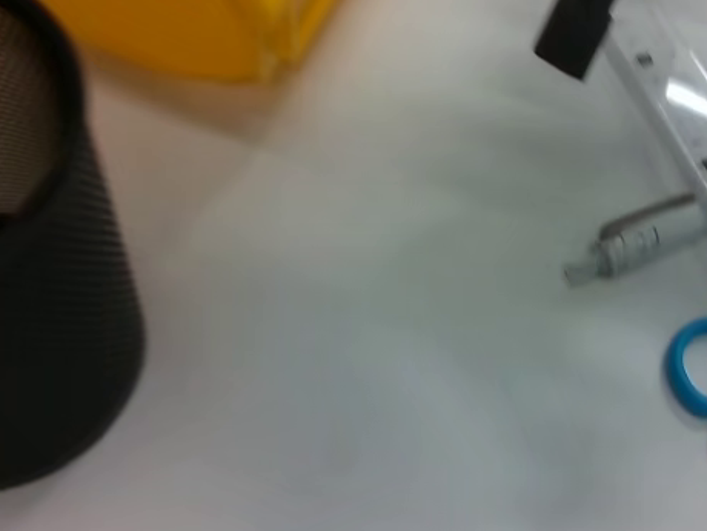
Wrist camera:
Can you tell if the spot at pixel (506, 504) is more than 400 millimetres away from the camera?
=> No.
I'm checking: the spot at pixel (484, 53) further than 150 millimetres from the camera?
=> Yes.
Estimate the true distance between the spot at pixel (92, 450) and the spot at pixel (511, 146). I need it in millimetres. Tell me briefly.
=> Around 163 millimetres, point to point.
